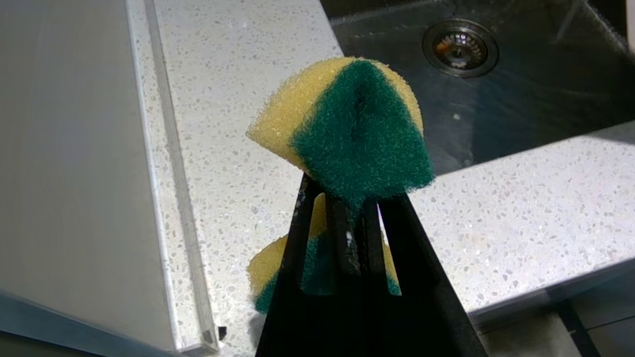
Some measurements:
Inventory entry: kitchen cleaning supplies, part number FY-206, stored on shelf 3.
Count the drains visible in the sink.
One drain

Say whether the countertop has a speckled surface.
Yes, it does

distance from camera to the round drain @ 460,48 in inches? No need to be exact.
28

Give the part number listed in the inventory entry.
The part number listed is FY-206.

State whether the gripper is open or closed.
Closed, on a sponge

